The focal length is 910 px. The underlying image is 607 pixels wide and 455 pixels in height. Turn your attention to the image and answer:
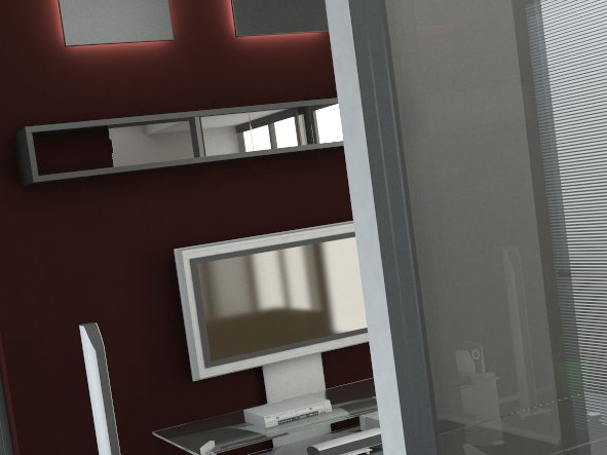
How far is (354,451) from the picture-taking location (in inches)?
212

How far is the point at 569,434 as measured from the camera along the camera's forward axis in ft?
2.91

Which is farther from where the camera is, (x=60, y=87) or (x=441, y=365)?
(x=60, y=87)

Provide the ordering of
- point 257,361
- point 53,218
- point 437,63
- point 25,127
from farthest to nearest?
1. point 257,361
2. point 53,218
3. point 25,127
4. point 437,63

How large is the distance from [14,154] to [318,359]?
2331 millimetres

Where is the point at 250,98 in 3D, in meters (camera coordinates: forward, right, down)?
(5.85, -0.34, -0.82)

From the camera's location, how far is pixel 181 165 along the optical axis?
5380mm

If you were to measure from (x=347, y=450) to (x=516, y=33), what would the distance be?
4700 mm

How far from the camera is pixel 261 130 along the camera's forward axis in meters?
5.55

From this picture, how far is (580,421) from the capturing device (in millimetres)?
873

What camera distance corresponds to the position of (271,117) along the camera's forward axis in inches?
220

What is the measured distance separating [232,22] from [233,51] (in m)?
0.19

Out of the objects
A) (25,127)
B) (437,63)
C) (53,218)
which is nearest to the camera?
(437,63)

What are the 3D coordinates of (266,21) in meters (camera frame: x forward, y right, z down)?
(5.87, -0.24, -1.31)

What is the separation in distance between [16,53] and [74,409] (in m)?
2.08

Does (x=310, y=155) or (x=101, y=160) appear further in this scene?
(x=310, y=155)

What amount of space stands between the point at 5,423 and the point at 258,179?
7.13ft

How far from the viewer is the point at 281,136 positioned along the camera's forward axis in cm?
562

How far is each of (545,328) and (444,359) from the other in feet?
0.55

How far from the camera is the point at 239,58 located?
5822mm

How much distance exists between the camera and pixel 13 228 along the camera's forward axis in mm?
5075

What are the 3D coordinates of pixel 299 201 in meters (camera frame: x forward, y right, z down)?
(6.00, -0.03, -0.17)

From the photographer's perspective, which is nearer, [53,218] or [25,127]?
[25,127]
